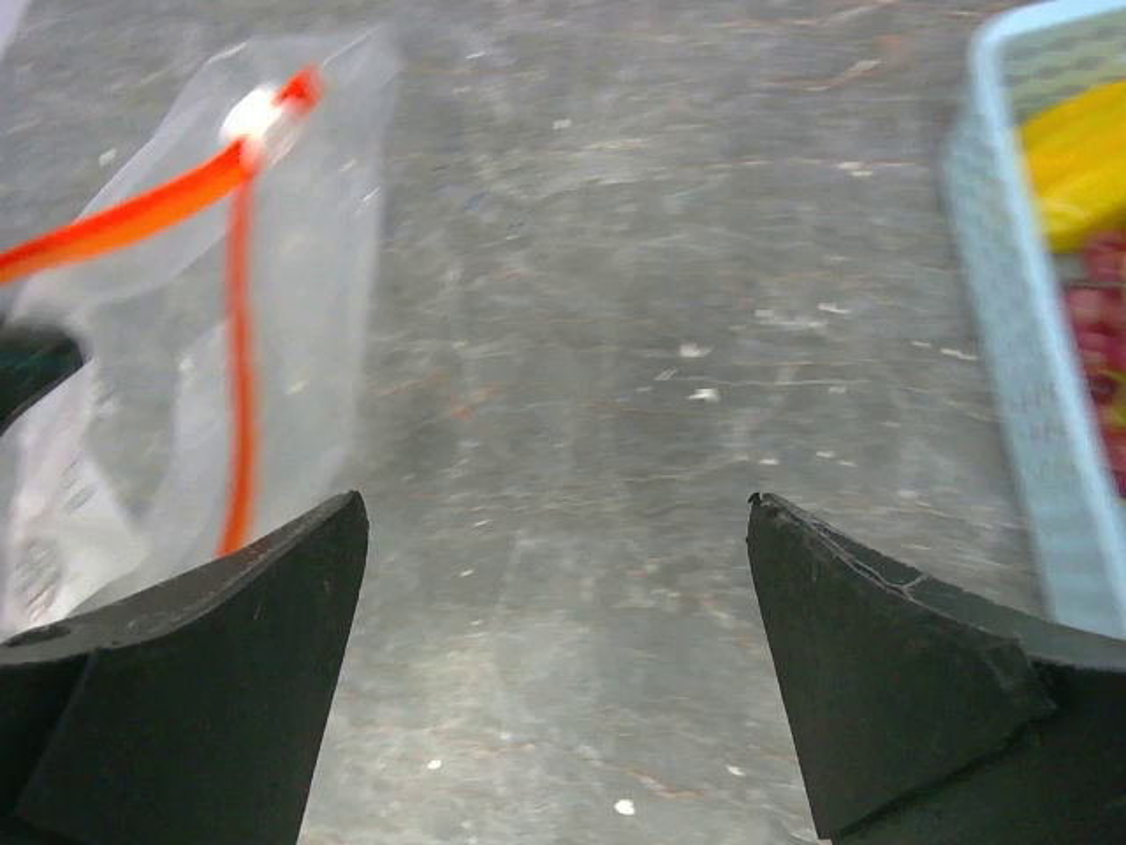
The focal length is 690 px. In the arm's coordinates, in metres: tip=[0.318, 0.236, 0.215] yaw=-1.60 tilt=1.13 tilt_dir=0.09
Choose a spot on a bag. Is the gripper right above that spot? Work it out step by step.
Bag: pixel (159, 405)
Where the gripper would land: (655, 546)
Offset right in the image ≈ -0.307 m
Offset up in the image ≈ 0.090 m
Image right, in the arm's axes = (cos(yaw), sin(yaw)) = (cos(-1.60), sin(-1.60)) = (-0.029, -1.000)
Image up, in the arm's axes = (-sin(yaw), cos(yaw)) = (1.000, -0.029)
Move = offset right × image right + offset up × image up = -0.307 × (-0.029, -1.000) + 0.090 × (1.000, -0.029) = (0.099, 0.304) m
Target = tip + move = (0.318, 0.236) + (0.099, 0.304) = (0.417, 0.540) m
Length of the move = √(0.099² + 0.304²) = 0.320 m
Lined up (within 0.02 m)? 0.320 ≥ 0.02, so no
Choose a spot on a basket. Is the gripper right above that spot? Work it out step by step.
Basket: pixel (1021, 405)
Where the gripper would land: (655, 546)
Offset right in the image ≈ 0.158 m
Offset up in the image ≈ 0.054 m
Image right, in the arm's axes = (cos(yaw), sin(yaw)) = (cos(-1.60), sin(-1.60)) = (-0.029, -1.000)
Image up, in the arm's axes = (-sin(yaw), cos(yaw)) = (1.000, -0.029)
Move = offset right × image right + offset up × image up = 0.158 × (-0.029, -1.000) + 0.054 × (1.000, -0.029) = (0.049, -0.160) m
Target = tip + move = (0.318, 0.236) + (0.049, -0.160) = (0.367, 0.076) m
Length of the move = √(0.049² + (-0.160)²) = 0.167 m
Lined up (within 0.02 m)? 0.167 ≥ 0.02, so no
